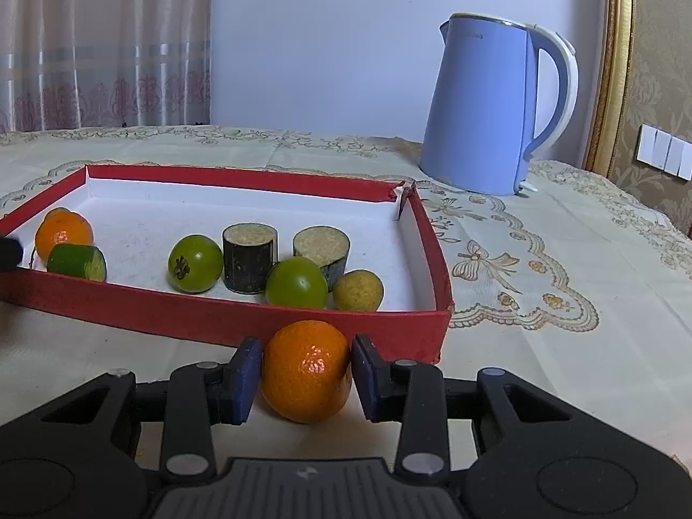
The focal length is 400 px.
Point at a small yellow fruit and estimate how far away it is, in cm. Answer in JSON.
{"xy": [358, 291], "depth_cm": 21.9}
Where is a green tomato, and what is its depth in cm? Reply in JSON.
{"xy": [194, 267], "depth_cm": 22.7}
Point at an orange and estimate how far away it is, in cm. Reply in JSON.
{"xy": [304, 366], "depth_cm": 13.4}
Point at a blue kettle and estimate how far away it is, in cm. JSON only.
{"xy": [481, 143], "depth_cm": 45.7}
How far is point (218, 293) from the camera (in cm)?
24.7
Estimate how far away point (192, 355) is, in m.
0.20
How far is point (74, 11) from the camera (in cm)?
80.6
